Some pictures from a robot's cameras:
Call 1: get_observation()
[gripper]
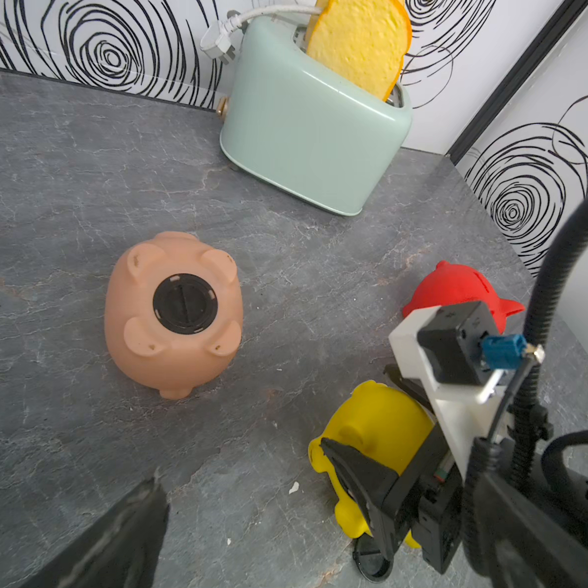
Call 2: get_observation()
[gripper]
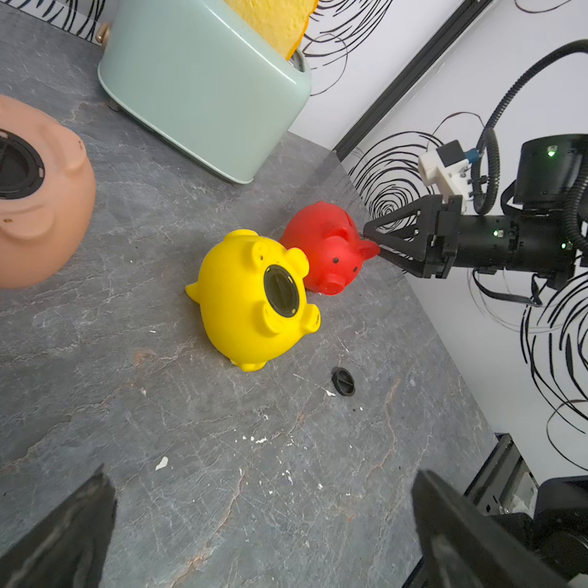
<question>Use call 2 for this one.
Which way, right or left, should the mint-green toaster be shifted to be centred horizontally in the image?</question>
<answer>Right.</answer>
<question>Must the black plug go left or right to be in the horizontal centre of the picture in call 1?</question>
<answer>Right.</answer>
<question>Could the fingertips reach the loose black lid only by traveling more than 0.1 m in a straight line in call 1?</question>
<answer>Yes.</answer>
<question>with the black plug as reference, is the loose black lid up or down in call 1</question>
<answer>Down.</answer>
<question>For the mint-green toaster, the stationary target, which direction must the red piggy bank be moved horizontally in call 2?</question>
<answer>Left.</answer>
